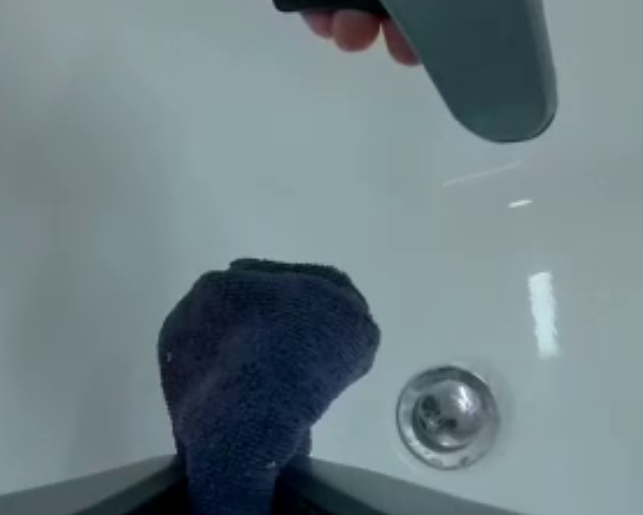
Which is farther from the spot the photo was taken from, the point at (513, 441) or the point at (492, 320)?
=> The point at (492, 320).
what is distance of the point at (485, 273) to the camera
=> ~278 millimetres.
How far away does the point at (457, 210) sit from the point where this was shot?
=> ~271 millimetres.
